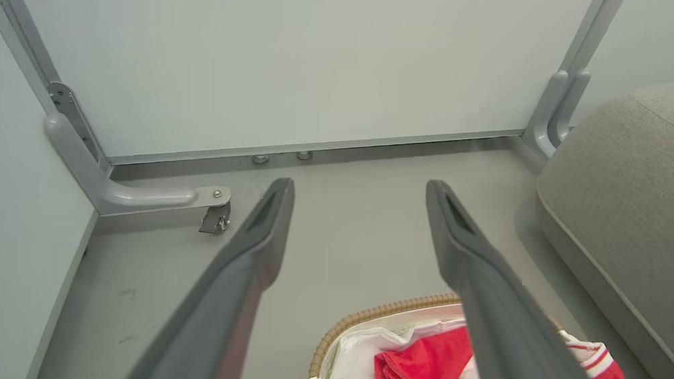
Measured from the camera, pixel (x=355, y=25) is 54.3 cm away.
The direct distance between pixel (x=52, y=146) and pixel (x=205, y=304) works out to 52.4 cm.
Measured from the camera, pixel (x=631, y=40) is 67.0 cm away.
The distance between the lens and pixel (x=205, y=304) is 6.8 cm.
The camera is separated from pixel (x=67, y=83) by 52.0 cm.
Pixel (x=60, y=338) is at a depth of 48.7 cm.
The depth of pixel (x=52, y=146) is 44.4 cm.
